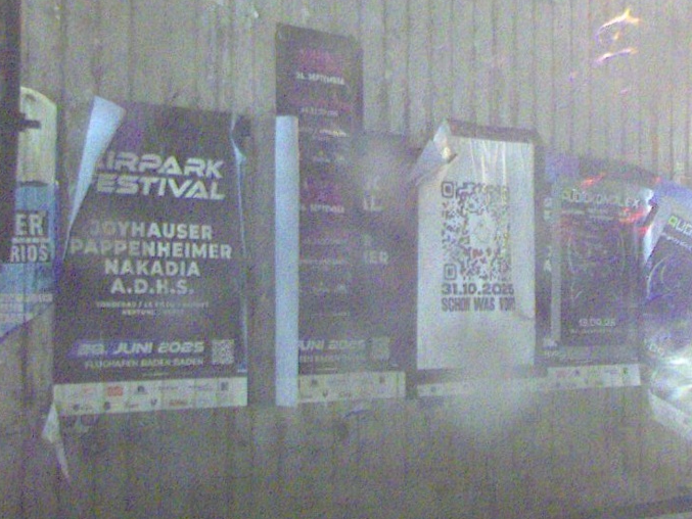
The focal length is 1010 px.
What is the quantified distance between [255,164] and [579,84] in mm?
1479

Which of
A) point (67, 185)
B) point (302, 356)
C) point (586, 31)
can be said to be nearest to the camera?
point (67, 185)

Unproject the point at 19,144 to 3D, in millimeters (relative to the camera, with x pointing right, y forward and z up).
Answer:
(-861, 2609, 291)

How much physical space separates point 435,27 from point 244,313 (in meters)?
1.20

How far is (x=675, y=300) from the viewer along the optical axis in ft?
13.1

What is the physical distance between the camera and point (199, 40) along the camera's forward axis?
2936mm

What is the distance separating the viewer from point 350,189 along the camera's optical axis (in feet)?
10.7

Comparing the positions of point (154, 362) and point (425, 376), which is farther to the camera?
point (425, 376)

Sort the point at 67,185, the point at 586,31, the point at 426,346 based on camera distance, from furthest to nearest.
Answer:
the point at 586,31 → the point at 426,346 → the point at 67,185

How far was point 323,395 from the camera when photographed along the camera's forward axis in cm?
316

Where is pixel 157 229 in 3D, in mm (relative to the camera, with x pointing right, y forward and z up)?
(-539, 2838, 81)

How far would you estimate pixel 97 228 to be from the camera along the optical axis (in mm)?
2718

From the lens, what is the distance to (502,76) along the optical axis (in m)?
3.66

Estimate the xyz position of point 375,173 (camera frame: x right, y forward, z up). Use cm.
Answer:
(9, 330, 27)

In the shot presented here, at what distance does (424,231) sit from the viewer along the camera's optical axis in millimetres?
3457

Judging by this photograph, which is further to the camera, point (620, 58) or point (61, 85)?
point (620, 58)

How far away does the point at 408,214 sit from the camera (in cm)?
338

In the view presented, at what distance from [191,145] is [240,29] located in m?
0.39

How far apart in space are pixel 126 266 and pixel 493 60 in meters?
1.59

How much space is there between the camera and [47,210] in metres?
2.64

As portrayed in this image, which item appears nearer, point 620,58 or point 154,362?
point 154,362

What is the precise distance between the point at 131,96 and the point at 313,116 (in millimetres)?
627

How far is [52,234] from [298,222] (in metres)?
0.79
